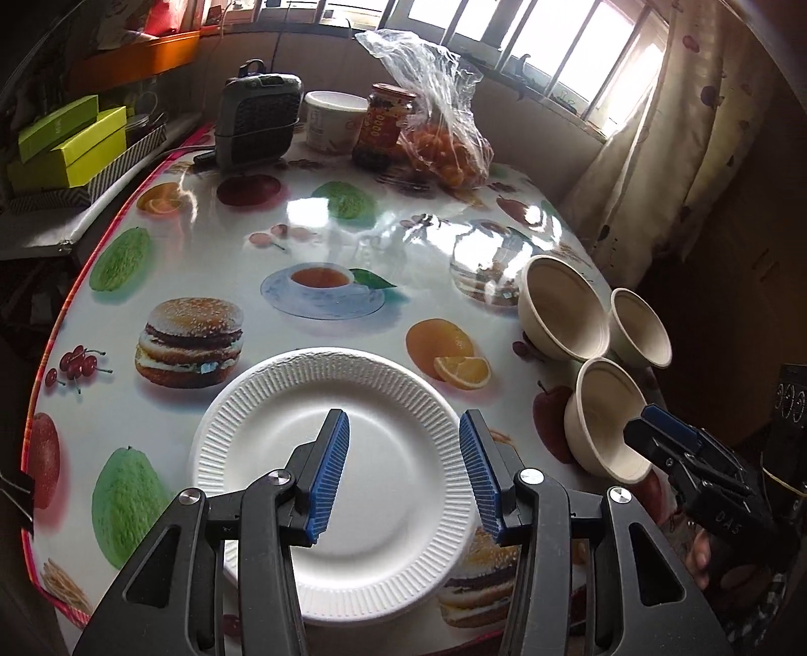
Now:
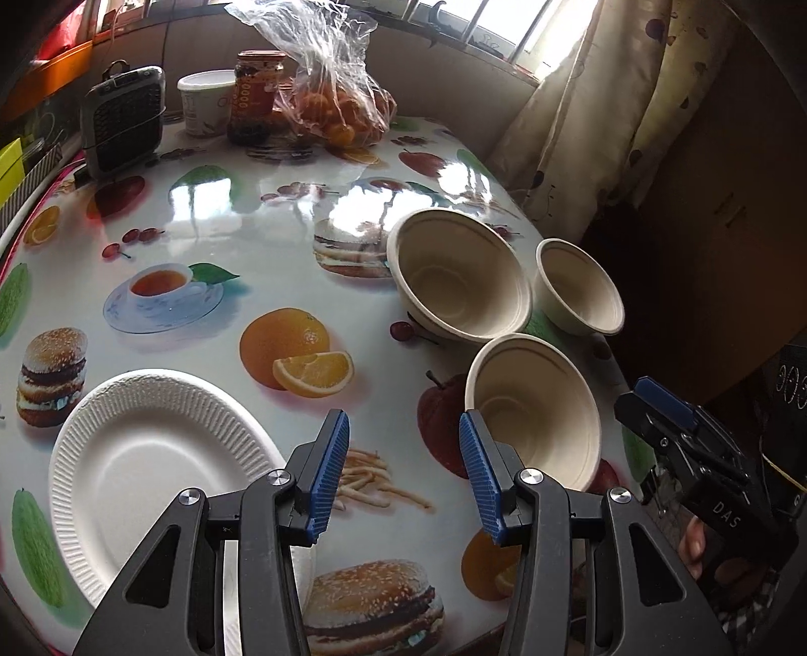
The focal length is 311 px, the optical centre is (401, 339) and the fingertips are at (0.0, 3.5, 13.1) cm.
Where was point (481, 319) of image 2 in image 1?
[574, 344]
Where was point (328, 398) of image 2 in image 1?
[476, 391]
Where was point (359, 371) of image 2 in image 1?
[495, 374]
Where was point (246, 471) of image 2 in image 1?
[435, 441]
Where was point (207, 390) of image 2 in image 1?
[400, 371]
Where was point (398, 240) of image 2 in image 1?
[527, 277]
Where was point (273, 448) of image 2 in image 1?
[457, 424]
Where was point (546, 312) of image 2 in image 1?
[613, 347]
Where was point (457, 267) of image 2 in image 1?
[555, 304]
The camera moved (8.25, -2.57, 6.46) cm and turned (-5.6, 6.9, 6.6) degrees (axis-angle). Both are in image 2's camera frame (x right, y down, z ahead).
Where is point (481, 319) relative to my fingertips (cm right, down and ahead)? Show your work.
In image 1: (574, 344)
Lens distortion: too large to triangulate
Estimated depth: about 26.8 cm
Right of the camera = (x - centre x) * depth / focal length = (481 - 401) * 26.8 / 311 = 6.9 cm
Down from the camera = (y - centre y) * depth / focal length = (319 - 339) * 26.8 / 311 = -1.7 cm
Offset = (right, down, depth) - fingertips = (6.9, -1.7, 26.8) - (0.0, 3.5, 13.1) = (6.9, -5.2, 13.7) cm
Would the fingertips close on that exact spot? no
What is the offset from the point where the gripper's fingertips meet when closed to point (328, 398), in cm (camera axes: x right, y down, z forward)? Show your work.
In image 1: (476, 391)
Lens distortion: small
Without the rotation = (476, 391) rotated by (5.6, -6.9, -6.6) degrees = (440, 353)
Parallax in x = 440 - 328 = 112 px
Pixels from centre = 440 - 401 = 39 px
Depth = (focal length * move right - pixels from centre * move ahead) / parallax = (311 * 8.25 - 39 * 6.46) / 112 = (2565.75 - 251.94) / 112 = 2313.81 / 112 = 20.7 cm
Right of the camera: about -5.0 cm
Down from the camera: about 4.1 cm
Offset = (right, down, depth) - fingertips = (-5.0, 4.1, 20.7) - (0.0, 3.5, 13.1) = (-5.0, 0.6, 7.6) cm
Would the fingertips close on that exact spot? no
